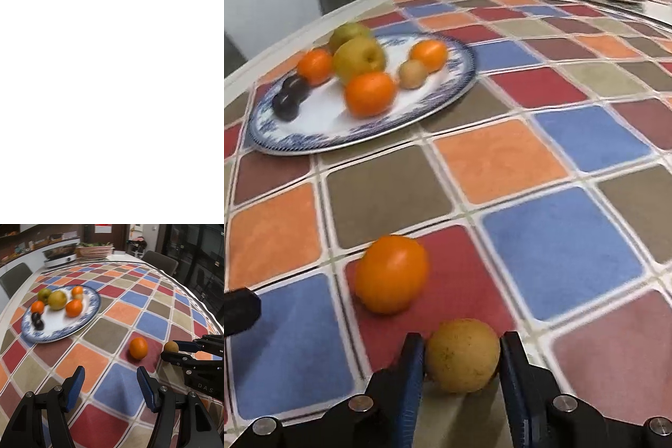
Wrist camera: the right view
1. Does a 53 mm opening suffice to grasp the smooth glossy orange at pixel <392, 274> across its width? Yes or no?
yes
2. Which one's further back, the checked tablecloth at pixel <563, 229> or the smooth glossy orange at pixel <392, 274>?
the checked tablecloth
